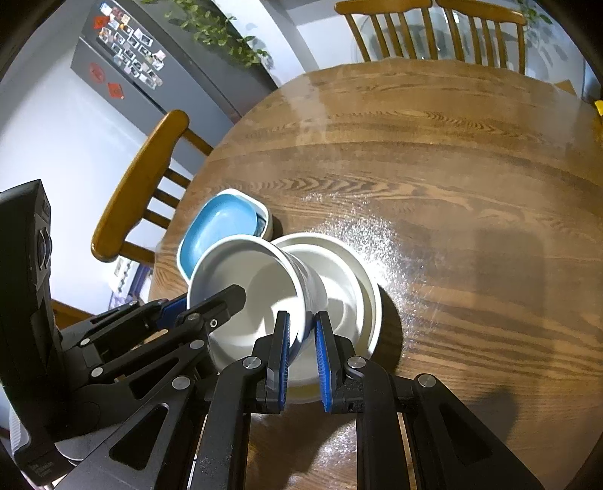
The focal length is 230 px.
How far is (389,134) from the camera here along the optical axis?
0.910 feet

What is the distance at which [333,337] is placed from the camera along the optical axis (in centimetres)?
9.3

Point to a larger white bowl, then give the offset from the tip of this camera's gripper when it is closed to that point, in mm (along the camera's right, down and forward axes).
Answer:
[350, 286], offset (37, -15, 42)

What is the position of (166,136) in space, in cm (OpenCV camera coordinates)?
(-34.8, -31.7, 47.7)

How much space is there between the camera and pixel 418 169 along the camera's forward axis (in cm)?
23.8

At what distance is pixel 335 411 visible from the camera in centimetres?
6.4

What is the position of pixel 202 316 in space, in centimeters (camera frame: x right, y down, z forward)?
(-5.4, 3.3, 11.9)

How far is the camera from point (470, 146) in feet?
0.70

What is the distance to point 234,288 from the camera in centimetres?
14.5

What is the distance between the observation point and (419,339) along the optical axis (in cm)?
17.6

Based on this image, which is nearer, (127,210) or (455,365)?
(455,365)

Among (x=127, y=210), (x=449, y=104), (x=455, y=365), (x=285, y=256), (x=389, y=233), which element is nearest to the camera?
(x=285, y=256)

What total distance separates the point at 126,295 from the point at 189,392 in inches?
67.13

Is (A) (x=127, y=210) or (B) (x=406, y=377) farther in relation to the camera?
(A) (x=127, y=210)

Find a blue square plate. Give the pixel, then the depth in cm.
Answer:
(222, 225), 32.4 cm

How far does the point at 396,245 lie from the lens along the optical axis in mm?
219

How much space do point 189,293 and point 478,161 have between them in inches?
12.92

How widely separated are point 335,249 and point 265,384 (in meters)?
0.13

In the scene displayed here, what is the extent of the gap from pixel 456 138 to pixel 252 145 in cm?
36.0
